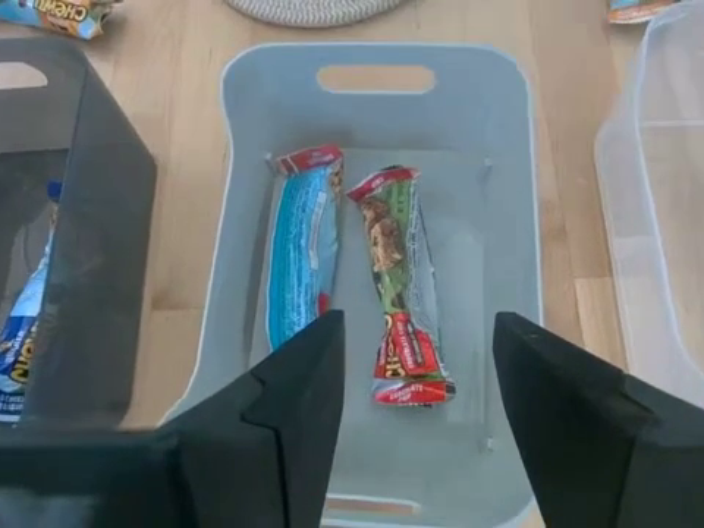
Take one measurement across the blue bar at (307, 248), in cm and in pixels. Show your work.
Physical size: about 3.5 cm
Edge pixels: (270, 246), (338, 251)
Apparent size = sqrt((338 - 270)^2 + (251 - 246)^2) = 68 px
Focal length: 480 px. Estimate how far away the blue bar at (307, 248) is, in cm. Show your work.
Distance from the camera = focal length * physical size / apparent size = 480 * 3.5 / 68 = 24.7 cm
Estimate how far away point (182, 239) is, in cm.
27.6
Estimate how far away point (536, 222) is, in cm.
17.9
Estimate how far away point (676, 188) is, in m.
0.272
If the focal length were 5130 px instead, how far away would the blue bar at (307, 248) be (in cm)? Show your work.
Distance from the camera = focal length * physical size / apparent size = 5130 * 3.5 / 68 = 264.0 cm
